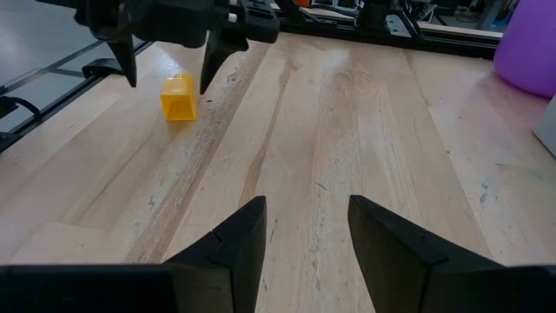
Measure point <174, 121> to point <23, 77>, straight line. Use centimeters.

226.9 cm.

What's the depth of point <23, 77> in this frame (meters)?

1.849 m.

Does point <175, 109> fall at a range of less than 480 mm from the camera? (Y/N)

Y.

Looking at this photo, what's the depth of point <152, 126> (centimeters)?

29.4 cm.

